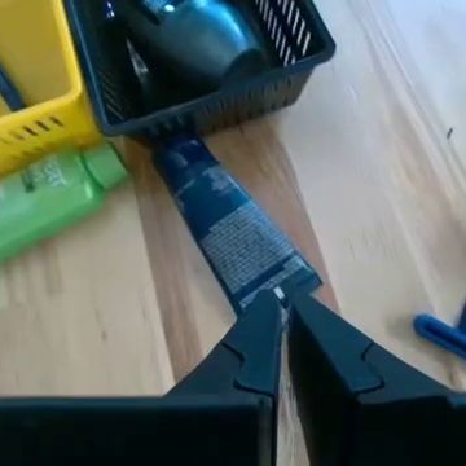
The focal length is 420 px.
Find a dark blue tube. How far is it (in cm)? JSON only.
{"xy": [255, 259], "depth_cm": 20.5}
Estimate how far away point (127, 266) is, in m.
0.22
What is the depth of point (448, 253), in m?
0.21
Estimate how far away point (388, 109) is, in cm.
23.6
